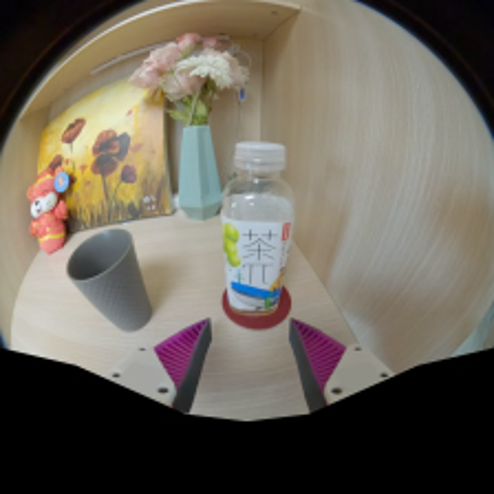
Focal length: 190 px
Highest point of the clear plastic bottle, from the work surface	19 cm
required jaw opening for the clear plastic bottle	5 cm
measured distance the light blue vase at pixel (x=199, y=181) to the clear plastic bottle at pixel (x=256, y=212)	25 cm
